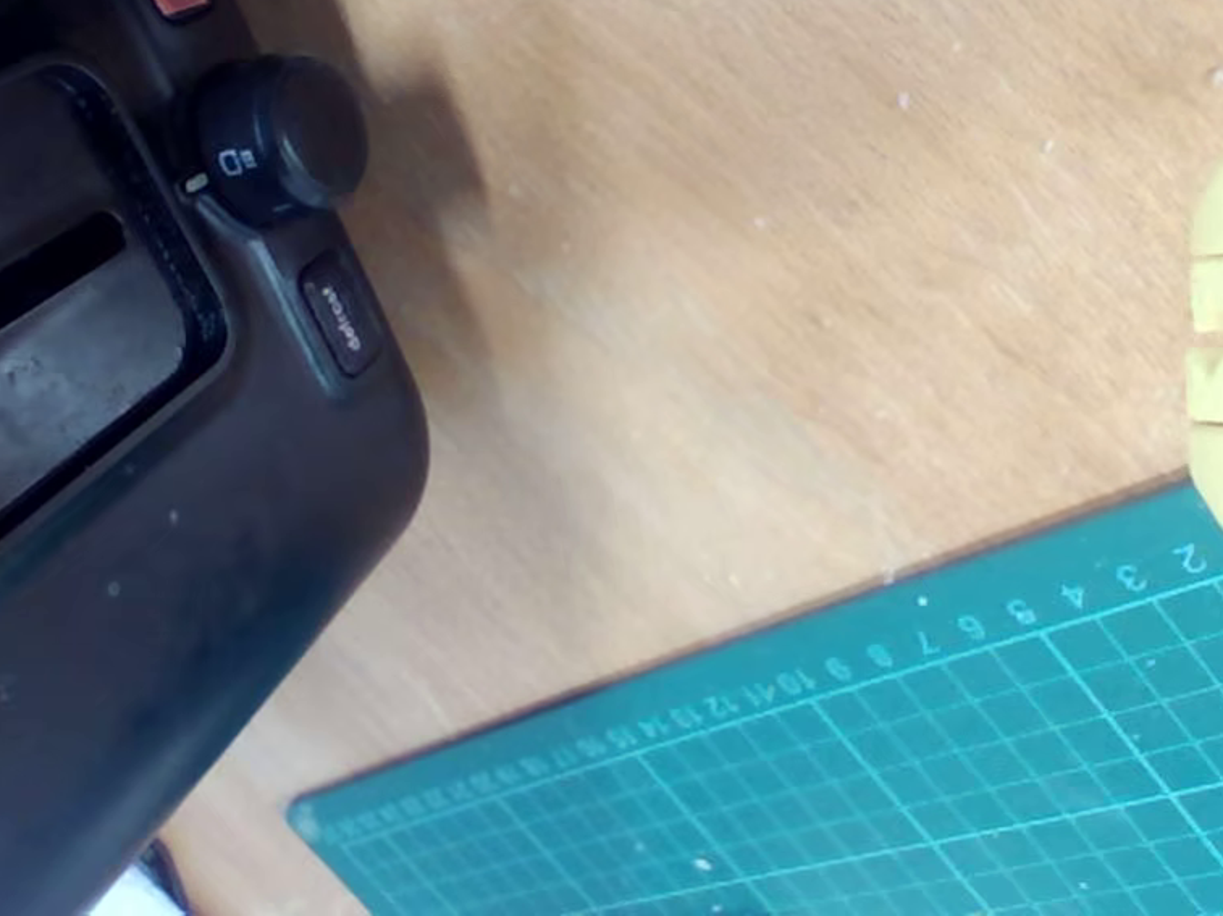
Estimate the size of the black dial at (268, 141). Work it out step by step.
Real size ≈ 3.8 cm
Edge pixels: (204, 158), (362, 117)
Apparent size = √((362 − 204)² + (158 − 117)²) = 163 px
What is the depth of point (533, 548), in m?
0.38
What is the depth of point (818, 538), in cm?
33.1
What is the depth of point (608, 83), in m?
0.29
